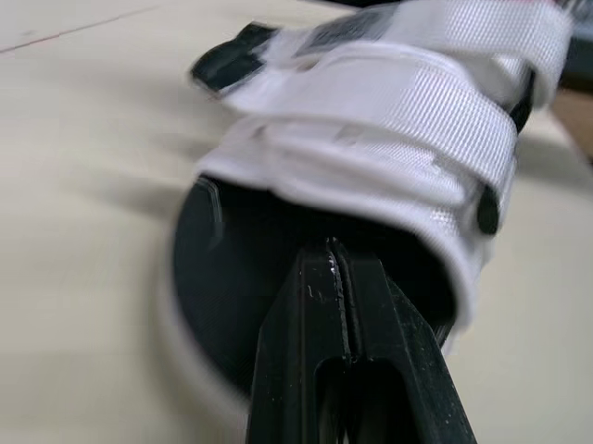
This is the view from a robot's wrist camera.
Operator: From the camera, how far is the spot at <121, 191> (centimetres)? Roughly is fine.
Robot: around 15 centimetres
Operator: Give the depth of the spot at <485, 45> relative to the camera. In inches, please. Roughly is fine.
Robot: around 4 inches
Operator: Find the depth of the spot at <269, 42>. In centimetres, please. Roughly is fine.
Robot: around 17 centimetres
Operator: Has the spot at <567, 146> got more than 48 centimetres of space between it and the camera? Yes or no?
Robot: no
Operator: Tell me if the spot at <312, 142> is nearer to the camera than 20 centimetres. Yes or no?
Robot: yes
